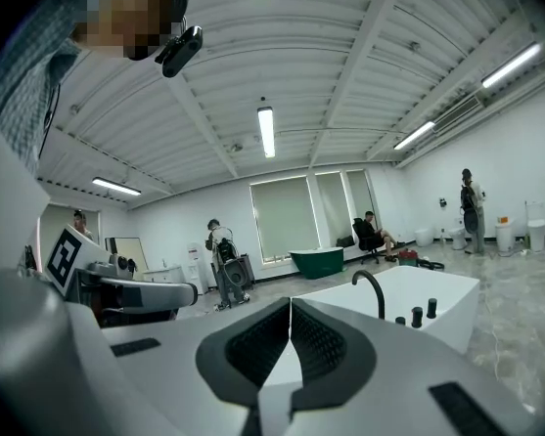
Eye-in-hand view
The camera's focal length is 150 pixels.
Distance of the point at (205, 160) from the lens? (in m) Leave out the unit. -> 3.127
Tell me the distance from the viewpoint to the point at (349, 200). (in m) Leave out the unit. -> 3.986
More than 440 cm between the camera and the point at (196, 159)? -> No
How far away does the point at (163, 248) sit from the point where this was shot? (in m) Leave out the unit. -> 3.970
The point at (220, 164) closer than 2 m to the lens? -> No
